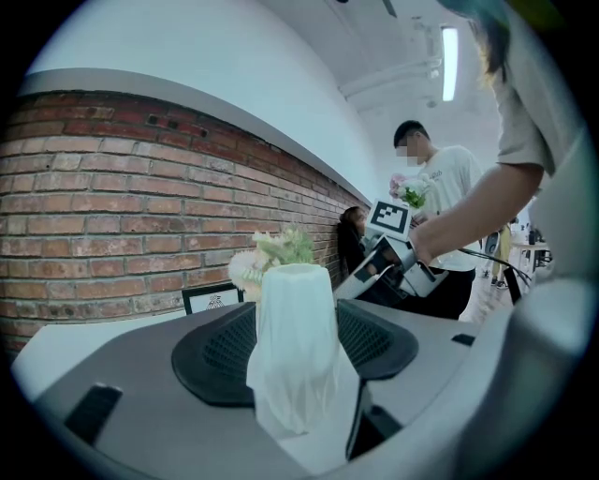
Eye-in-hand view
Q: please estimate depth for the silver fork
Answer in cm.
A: I don't see the silver fork anywhere in the frame.
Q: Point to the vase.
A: x=297, y=346
